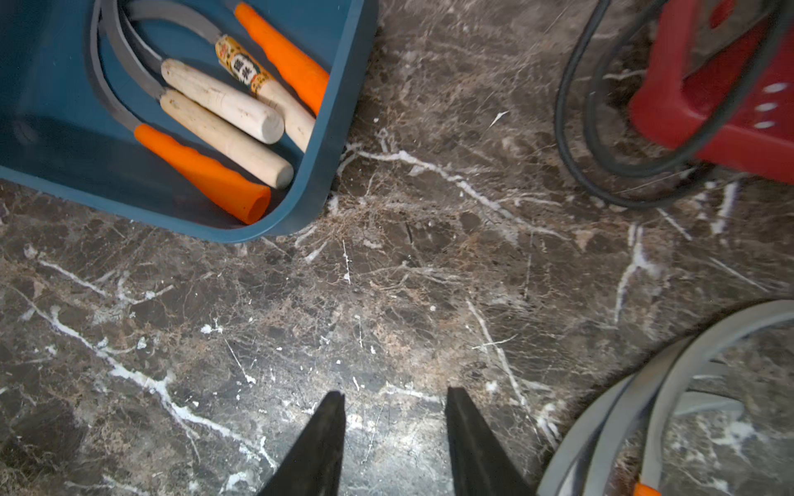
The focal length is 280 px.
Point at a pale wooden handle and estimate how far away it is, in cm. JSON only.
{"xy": [235, 106], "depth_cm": 20.6}
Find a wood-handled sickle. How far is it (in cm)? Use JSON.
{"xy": [252, 156], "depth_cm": 21.7}
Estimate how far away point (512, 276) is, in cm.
21.4
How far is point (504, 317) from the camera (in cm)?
21.2
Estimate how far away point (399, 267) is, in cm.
22.4
